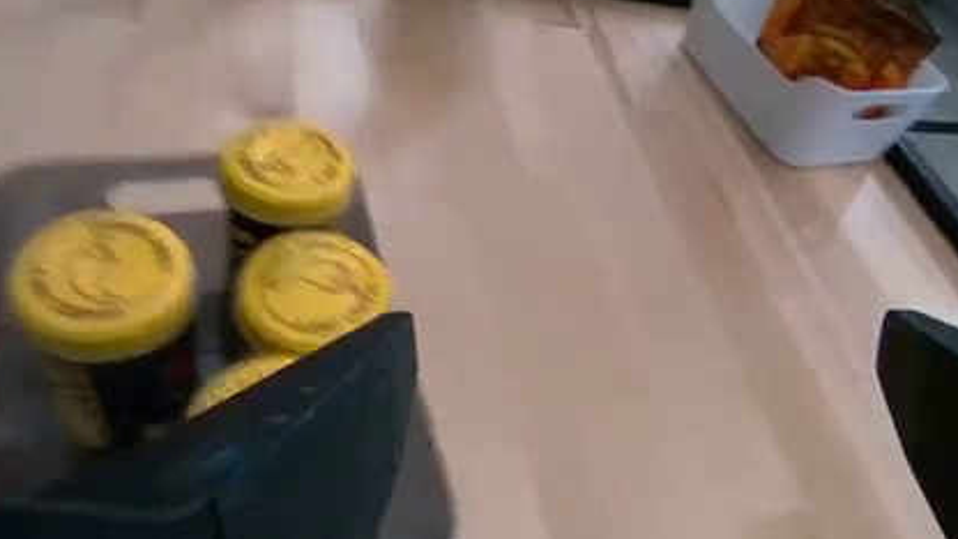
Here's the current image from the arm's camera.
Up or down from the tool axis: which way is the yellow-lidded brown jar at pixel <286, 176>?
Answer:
down
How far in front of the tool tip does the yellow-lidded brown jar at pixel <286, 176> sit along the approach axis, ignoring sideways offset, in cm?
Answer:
17.5
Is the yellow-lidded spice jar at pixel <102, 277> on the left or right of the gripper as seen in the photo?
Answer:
left
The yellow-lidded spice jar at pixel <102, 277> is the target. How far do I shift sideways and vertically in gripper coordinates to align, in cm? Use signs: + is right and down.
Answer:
(-15.6, 4.0)
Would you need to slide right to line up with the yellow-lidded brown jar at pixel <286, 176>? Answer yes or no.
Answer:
No.
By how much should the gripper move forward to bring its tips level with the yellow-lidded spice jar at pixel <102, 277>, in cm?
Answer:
11.4
